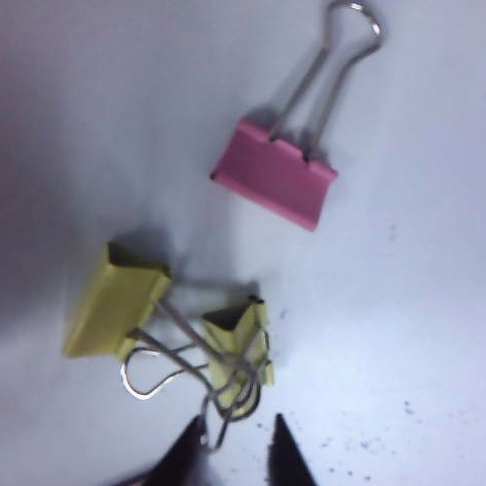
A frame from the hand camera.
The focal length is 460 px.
The alignment correction needed for the pink binder clip at (273, 171) in the gripper's own frame is 1 cm right and 4 cm up.
The distance between the lens and the pink binder clip at (273, 171) is 10 cm.
